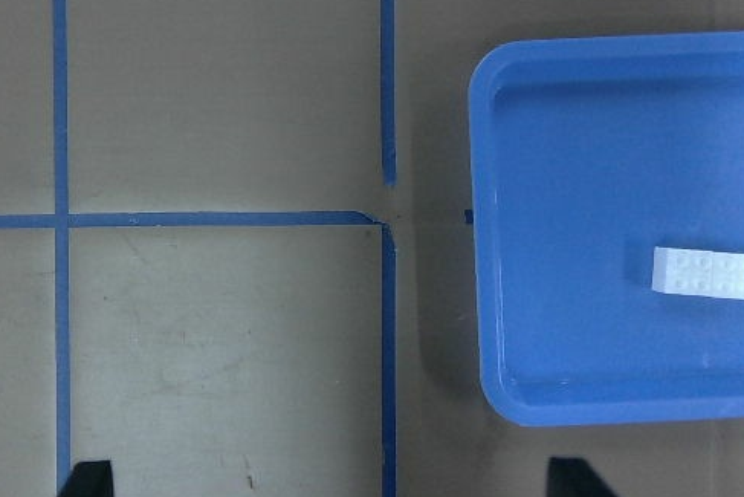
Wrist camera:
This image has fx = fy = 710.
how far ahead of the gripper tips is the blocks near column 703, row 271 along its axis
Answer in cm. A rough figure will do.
I'd say 34 cm.

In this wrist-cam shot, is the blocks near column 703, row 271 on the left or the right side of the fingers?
Right, no doubt.

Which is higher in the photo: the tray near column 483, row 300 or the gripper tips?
The tray near column 483, row 300 is higher in the photo.

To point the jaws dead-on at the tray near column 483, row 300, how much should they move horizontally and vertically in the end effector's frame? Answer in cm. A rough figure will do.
The gripper should go 13 cm right and 4 cm down.

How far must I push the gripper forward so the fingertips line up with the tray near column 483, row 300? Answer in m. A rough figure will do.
I'd say 0.32 m.

